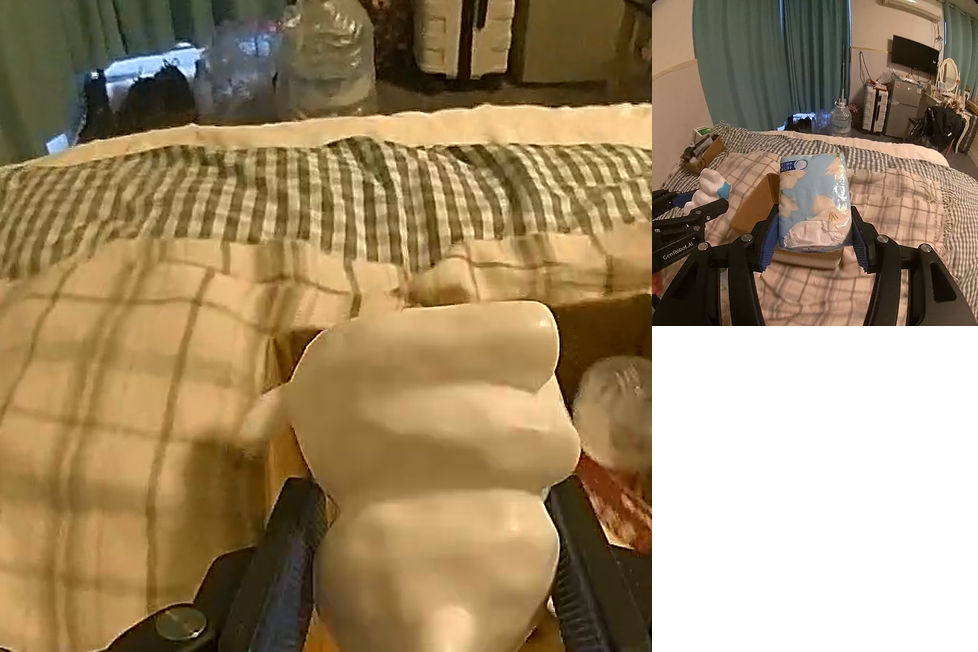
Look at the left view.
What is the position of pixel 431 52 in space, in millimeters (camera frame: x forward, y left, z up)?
(1841, -291, 803)

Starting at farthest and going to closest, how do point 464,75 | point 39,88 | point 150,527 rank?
point 464,75
point 39,88
point 150,527

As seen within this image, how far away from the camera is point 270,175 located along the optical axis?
52.9cm

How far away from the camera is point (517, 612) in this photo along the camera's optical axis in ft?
0.299

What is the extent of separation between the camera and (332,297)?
438mm

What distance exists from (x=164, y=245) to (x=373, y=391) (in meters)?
0.371

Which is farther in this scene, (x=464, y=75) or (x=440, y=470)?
(x=464, y=75)

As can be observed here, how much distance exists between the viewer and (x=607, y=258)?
43.6 centimetres

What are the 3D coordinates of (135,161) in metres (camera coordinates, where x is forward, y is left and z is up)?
(0.579, 0.175, 0.146)

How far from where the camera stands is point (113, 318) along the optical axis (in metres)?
0.405

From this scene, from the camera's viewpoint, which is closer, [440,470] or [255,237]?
[440,470]

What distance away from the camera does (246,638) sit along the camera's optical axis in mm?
78

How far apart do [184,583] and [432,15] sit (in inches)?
71.11

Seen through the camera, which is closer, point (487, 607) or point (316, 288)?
point (487, 607)

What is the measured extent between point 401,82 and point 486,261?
1.663 metres

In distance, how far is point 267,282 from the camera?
447 millimetres

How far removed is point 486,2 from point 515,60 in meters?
0.243

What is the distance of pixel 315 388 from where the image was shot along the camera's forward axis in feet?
0.369

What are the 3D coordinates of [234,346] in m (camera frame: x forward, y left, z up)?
(0.403, 0.055, -0.012)

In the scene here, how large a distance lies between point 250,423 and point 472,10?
1731mm

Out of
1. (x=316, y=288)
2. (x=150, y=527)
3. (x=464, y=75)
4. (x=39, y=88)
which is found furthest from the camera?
(x=464, y=75)

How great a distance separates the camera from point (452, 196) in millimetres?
513

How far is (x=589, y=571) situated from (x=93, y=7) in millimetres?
2204
